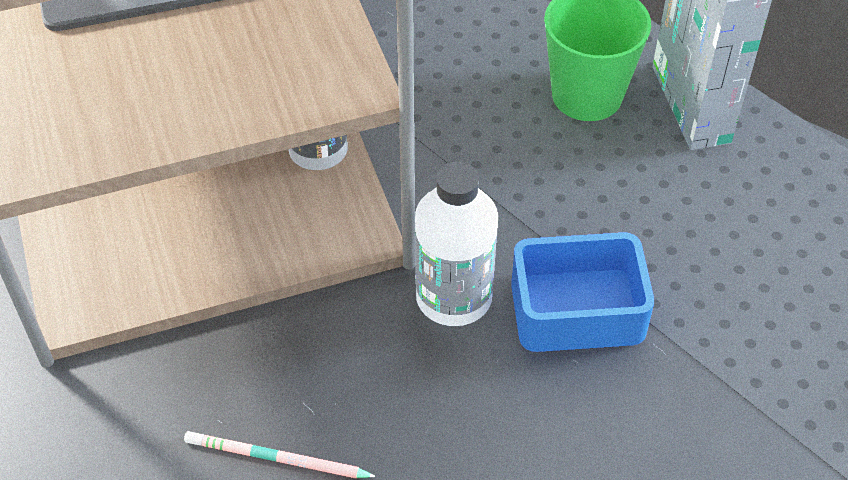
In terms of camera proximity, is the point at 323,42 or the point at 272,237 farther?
the point at 272,237

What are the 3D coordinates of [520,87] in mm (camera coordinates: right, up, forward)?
(87, 137, 1156)

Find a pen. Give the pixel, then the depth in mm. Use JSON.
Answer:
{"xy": [275, 455], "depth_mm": 924}

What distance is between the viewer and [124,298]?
100.0 centimetres

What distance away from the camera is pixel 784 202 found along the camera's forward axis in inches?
42.30

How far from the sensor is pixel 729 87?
1.054 m

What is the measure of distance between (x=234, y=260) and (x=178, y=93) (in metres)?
0.173

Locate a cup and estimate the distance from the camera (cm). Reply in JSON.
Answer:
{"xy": [598, 35], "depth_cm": 113.6}

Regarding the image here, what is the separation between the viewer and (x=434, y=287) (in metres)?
0.967

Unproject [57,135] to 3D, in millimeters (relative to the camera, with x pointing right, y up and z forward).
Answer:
(-249, 71, 874)

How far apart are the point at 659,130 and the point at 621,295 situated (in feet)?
0.606

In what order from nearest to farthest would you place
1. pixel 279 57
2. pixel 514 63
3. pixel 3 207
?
pixel 3 207 < pixel 279 57 < pixel 514 63

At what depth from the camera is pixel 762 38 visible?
1430mm

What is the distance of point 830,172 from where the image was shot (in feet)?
3.590

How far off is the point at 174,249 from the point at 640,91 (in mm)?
436

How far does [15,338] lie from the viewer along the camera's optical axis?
3.261 feet

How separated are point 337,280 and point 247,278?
71mm

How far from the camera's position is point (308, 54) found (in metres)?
0.921

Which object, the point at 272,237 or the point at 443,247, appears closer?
the point at 443,247
